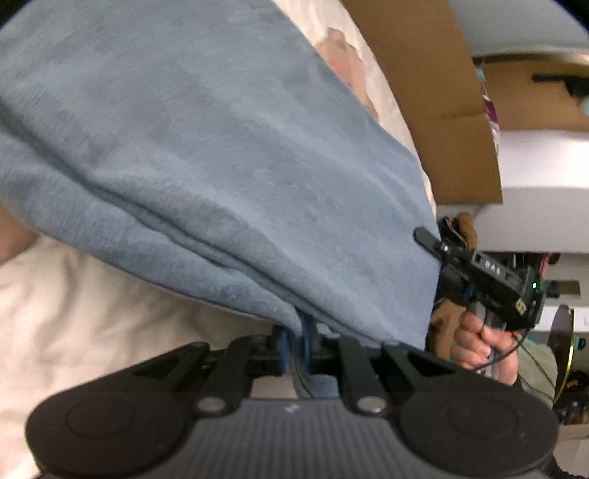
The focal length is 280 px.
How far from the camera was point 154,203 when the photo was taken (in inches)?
4.54

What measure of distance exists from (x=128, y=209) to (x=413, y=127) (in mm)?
637

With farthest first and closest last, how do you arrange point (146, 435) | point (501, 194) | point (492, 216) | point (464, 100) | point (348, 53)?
point (492, 216) > point (501, 194) > point (464, 100) > point (348, 53) > point (146, 435)

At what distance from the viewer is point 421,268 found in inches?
9.76

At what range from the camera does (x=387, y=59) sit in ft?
1.510

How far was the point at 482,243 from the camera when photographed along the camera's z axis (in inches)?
27.35

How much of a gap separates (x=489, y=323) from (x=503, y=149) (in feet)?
2.198

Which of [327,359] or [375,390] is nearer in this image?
[375,390]

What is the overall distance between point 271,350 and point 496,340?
0.286m

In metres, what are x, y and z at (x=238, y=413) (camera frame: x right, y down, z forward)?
(-0.013, 0.037, 0.057)

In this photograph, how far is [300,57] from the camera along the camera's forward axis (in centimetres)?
20.3

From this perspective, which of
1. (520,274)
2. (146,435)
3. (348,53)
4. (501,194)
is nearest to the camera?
(146,435)

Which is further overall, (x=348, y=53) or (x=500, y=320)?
(x=348, y=53)

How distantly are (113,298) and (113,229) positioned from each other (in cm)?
3.9

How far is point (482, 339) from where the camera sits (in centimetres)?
24.8

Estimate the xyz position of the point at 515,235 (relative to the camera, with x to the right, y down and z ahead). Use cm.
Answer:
(66.1, -6.9, 60.3)

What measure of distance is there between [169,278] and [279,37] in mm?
232

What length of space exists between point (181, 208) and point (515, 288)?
0.318 metres

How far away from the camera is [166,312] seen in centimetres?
14.6

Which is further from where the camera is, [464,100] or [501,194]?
[501,194]

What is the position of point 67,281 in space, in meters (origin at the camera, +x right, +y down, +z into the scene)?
(-0.111, 0.011, 0.101)

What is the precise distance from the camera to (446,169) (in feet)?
1.870

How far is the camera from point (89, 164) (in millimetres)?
104
